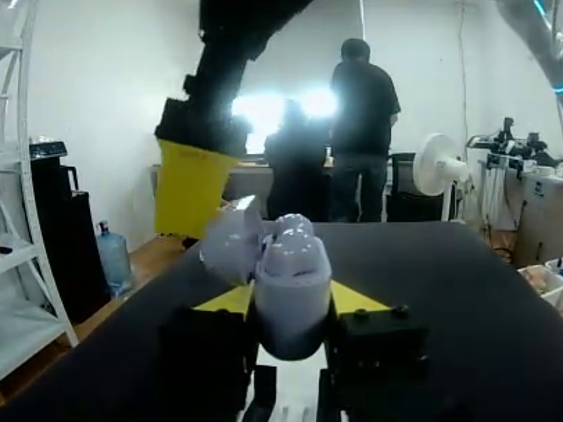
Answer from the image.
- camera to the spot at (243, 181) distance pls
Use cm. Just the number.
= 238.6
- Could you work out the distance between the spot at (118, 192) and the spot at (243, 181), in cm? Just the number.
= 104.8
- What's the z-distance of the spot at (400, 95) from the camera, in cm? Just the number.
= 251.9
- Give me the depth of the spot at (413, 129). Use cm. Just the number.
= 258.4
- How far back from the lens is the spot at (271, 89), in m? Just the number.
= 2.739
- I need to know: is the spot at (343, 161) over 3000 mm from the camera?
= nope
